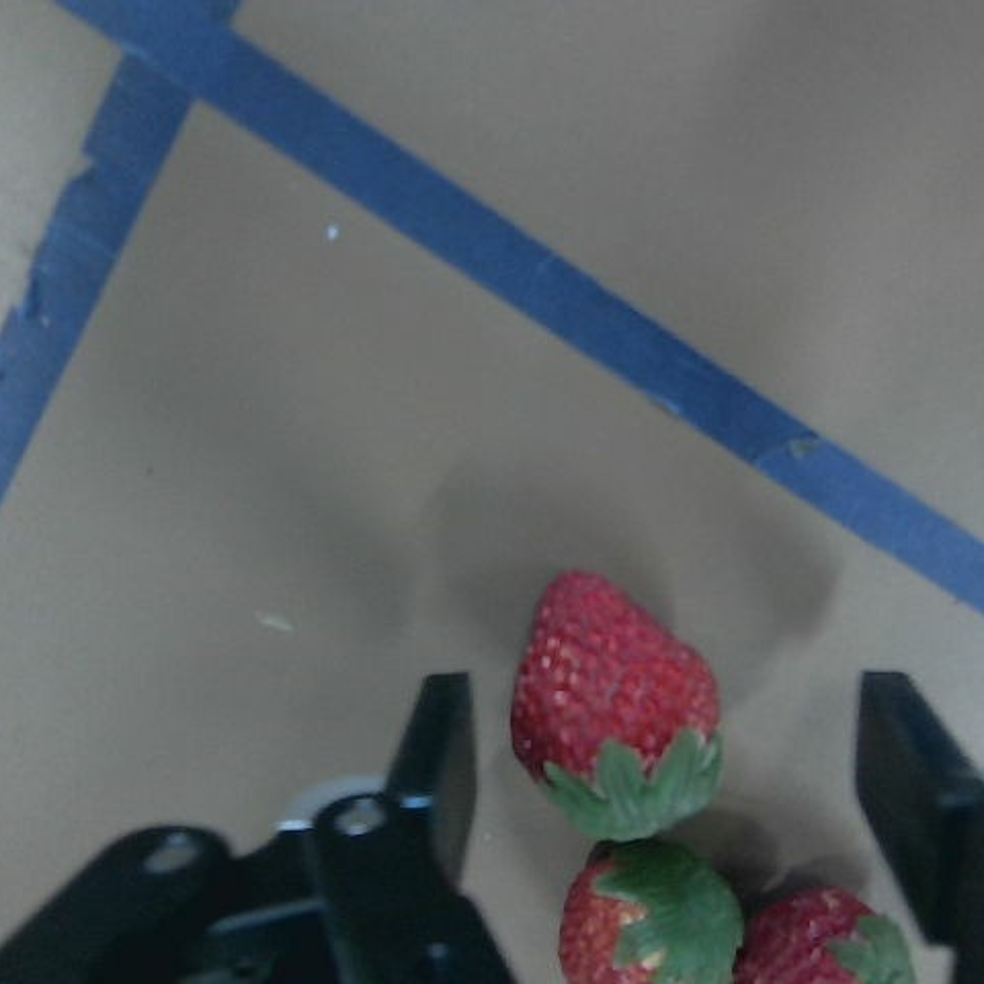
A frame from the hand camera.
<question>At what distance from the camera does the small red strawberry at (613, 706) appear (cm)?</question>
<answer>14.0cm</answer>
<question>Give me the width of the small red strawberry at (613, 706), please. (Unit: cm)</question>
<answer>3.7cm</answer>
